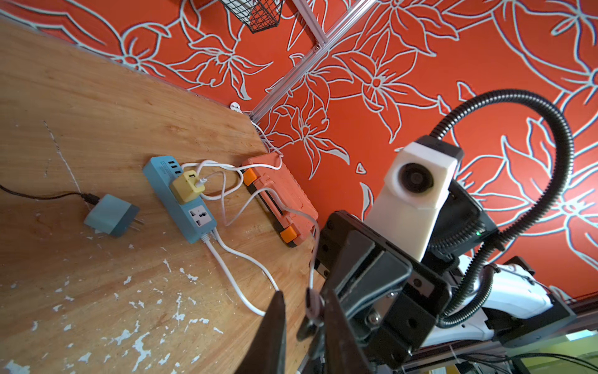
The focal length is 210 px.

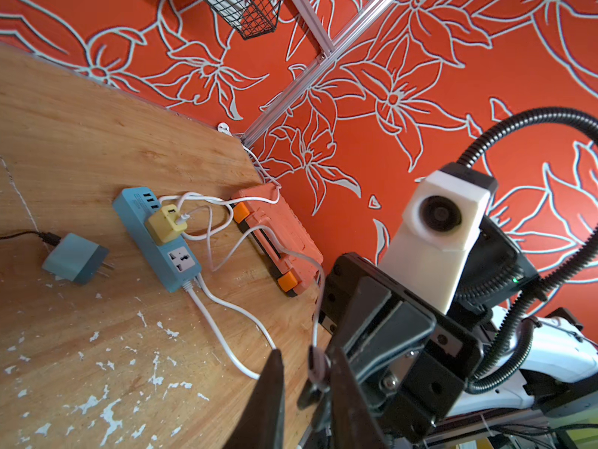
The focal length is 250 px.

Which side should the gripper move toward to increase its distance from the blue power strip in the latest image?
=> right
